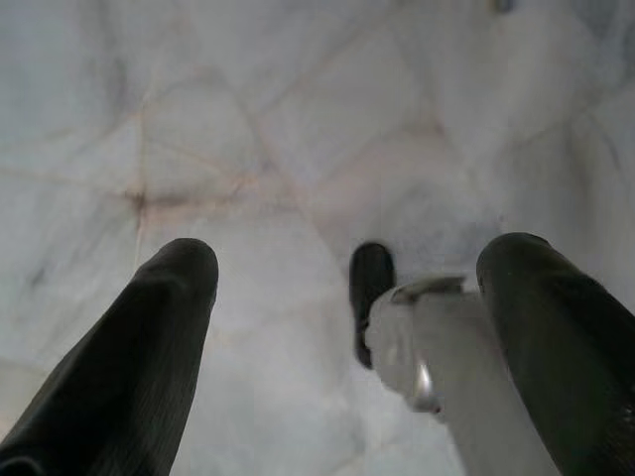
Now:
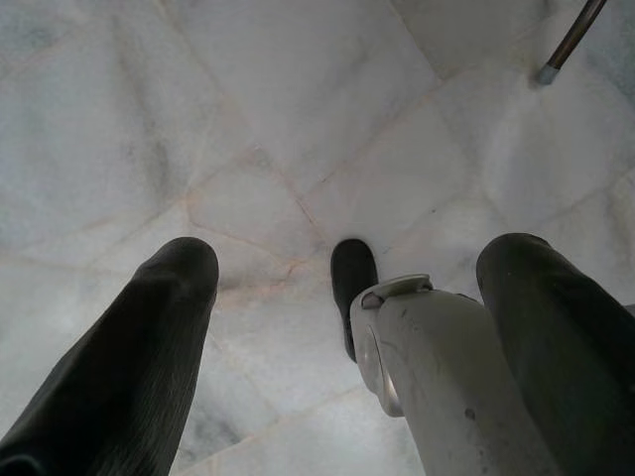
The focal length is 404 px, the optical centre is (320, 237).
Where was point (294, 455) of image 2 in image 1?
[231, 374]
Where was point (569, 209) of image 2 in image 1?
[524, 142]
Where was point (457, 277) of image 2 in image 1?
[406, 206]
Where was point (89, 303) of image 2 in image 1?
[46, 212]
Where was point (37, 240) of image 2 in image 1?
[0, 148]
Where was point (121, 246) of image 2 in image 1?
[78, 158]
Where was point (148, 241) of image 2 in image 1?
[103, 154]
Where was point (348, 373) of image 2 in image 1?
[289, 295]
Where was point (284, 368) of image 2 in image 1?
[226, 286]
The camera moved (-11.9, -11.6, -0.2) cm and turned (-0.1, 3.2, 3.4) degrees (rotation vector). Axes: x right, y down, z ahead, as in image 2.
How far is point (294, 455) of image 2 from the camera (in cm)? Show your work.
Same point in image 1: (231, 374)
Lens distortion: small
Without the rotation = (231, 374) rotated by (0.1, -3.2, -3.4) degrees = (216, 381)
Shift in x = 216 - 294 = -78 px
Pixels from centre = 216 - 320 = -104 px
Depth = (focal length × move right - pixels from centre × move ahead) / shift = (404 × (-11.9) - (-104) × (-0.2)) / (-78) = (-4807.6 - 20.8) / (-78) = -4828.4 / (-78) = 61.9 cm
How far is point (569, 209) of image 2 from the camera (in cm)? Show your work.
Same point in image 1: (524, 142)
Lens distortion: small
Without the rotation = (524, 142) rotated by (0.1, -3.2, -3.4) degrees = (491, 133)
Shift in x = 491 - 569 = -78 px
Pixels from centre = 491 - 320 = 171 px
Depth = (focal length × move right - pixels from centre × move ahead) / shift = (404 × (-11.9) - 171 × (-0.2)) / (-78) = (-4807.6 - (-34.2)) / (-78) = -4773.4 / (-78) = 61.2 cm
